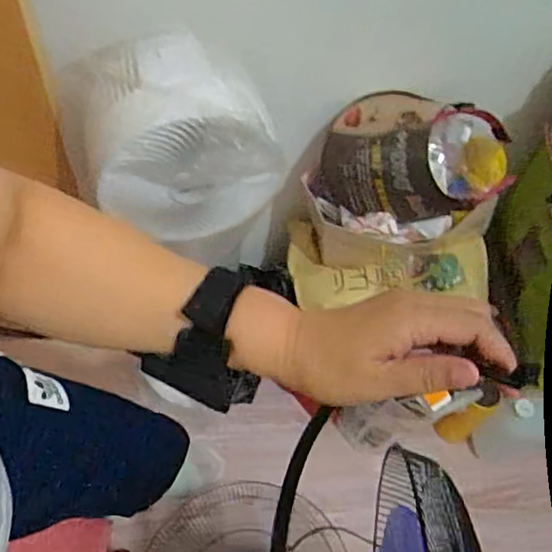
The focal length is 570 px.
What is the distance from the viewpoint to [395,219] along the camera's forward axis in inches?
38.18

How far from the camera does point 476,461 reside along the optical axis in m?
1.179

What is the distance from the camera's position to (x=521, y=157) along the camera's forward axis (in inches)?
37.72

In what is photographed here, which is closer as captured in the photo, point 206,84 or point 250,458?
point 206,84

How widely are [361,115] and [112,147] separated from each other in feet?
1.460

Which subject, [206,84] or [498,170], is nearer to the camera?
[206,84]

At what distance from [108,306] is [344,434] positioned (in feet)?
3.038

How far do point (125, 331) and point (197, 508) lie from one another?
891 mm

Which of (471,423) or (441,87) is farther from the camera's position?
(471,423)

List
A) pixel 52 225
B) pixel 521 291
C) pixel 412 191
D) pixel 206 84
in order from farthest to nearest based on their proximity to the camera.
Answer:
pixel 521 291, pixel 412 191, pixel 206 84, pixel 52 225

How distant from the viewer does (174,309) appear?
13.84 inches

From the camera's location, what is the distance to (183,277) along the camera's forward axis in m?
0.354

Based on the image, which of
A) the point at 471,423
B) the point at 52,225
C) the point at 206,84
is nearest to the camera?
the point at 52,225

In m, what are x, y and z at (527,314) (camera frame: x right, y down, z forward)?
(0.471, 0.072, 1.062)

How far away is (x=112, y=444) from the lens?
2.208 ft

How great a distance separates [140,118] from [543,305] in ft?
2.567

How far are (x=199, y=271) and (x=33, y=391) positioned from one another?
0.331m

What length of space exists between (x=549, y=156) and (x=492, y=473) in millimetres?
652

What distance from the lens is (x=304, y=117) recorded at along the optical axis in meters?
1.049

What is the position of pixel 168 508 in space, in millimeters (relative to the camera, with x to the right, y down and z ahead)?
(-215, 465, 1135)

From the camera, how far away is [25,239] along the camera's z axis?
33.5 centimetres

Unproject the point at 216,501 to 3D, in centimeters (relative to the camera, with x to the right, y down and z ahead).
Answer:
(-11.9, 45.5, 114.2)

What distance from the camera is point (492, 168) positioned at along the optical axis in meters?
0.923
